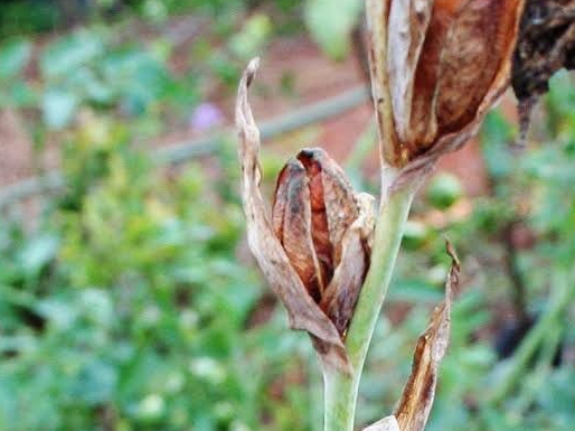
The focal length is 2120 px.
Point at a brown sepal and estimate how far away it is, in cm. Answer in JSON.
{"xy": [270, 241], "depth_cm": 29.1}
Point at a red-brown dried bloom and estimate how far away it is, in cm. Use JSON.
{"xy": [451, 38], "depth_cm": 28.6}
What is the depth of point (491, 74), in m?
0.290
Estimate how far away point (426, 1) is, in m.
0.282
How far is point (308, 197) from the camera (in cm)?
29.6
